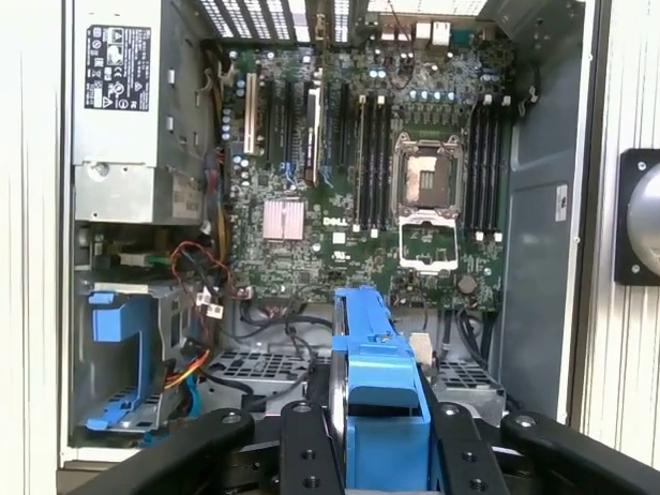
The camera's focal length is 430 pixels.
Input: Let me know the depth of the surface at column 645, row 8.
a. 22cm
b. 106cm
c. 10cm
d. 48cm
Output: d
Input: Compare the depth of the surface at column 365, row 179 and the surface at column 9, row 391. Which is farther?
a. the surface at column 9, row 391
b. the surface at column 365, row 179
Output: b
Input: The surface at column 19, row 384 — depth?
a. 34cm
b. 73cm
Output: a
